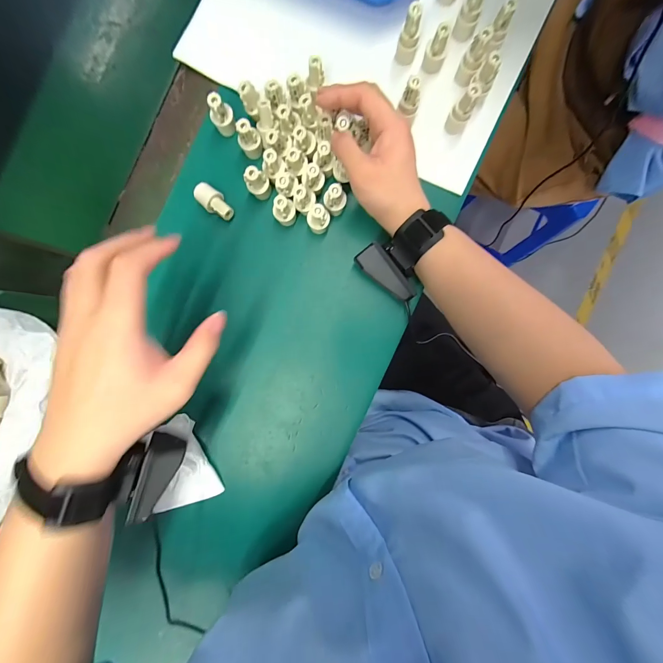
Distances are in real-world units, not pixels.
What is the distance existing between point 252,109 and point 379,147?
15.5 centimetres

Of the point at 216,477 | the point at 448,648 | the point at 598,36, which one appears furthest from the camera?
the point at 598,36

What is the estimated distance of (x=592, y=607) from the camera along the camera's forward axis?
0.138 meters

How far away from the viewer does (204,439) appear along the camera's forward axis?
349 millimetres

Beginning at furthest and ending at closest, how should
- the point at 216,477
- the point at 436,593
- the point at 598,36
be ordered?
the point at 598,36, the point at 216,477, the point at 436,593

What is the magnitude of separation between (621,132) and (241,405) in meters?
0.671

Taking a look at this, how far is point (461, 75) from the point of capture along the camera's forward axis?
1.109ft

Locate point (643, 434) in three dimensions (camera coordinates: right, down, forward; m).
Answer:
(0.205, 0.068, 0.204)

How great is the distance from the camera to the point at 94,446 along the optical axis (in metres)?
0.198

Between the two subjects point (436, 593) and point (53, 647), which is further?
point (53, 647)

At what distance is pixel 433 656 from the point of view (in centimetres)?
14.4

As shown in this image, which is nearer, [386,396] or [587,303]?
[386,396]

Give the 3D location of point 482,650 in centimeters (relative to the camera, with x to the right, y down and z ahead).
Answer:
(6.8, 14.3, 13.9)

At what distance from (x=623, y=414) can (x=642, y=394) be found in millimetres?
24

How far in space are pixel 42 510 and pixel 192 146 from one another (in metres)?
0.359

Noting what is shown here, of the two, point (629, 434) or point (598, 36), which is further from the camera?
point (598, 36)

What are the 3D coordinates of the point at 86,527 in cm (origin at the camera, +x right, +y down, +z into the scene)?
(-16.7, 13.3, 21.1)

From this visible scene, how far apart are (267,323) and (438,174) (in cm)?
26.2

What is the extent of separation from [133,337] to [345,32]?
16.62 inches

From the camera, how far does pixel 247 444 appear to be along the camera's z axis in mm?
354

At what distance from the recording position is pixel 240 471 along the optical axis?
1.166 feet

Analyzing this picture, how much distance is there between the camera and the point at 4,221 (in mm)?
347

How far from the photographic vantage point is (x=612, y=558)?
0.467 feet
